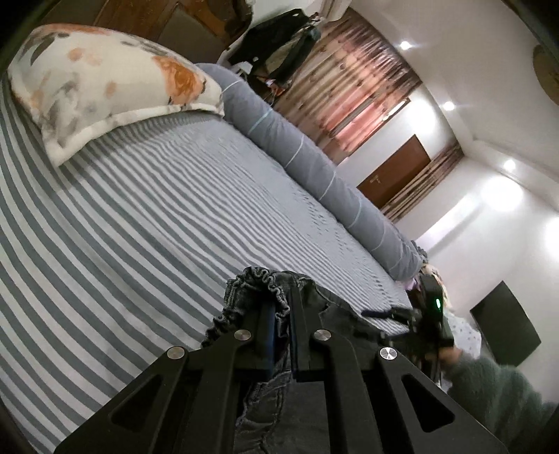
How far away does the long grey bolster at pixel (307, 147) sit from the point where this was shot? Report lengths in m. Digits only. 0.81
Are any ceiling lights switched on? Yes, several are lit.
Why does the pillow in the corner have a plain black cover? It doesn't; it's pale with orange and grey patches.
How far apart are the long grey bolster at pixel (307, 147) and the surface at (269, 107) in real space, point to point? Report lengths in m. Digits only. 0.23
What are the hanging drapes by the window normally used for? Blocking light and giving privacy.
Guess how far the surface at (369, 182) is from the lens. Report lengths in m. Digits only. 3.40
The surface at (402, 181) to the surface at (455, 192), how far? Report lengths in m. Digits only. 1.03
